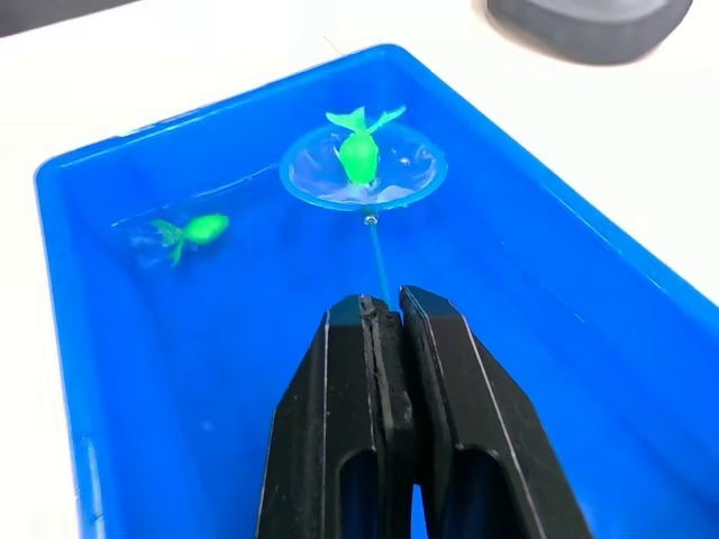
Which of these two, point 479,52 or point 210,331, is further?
point 479,52

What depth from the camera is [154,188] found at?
241 mm

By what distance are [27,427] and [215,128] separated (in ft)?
0.57

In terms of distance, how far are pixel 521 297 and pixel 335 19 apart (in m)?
0.35

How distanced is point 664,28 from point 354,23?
0.868ft

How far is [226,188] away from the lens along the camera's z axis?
263 mm

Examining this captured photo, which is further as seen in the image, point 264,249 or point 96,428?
point 264,249

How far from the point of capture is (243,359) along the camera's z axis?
205 millimetres

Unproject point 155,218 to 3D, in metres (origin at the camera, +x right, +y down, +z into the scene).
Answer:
(-0.115, -0.027, 0.250)

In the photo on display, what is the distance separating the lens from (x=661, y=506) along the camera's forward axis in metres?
0.16

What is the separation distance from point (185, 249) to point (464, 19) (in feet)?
1.12

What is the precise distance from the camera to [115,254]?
0.24 meters

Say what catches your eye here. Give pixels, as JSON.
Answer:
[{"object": "net", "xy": [389, 191]}]

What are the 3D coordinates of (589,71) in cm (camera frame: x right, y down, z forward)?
(18.6, -15.7, 35.1)

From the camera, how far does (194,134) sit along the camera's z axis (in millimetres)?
233

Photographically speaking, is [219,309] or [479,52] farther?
[479,52]

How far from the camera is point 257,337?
211 millimetres

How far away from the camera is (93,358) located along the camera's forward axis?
0.491 feet
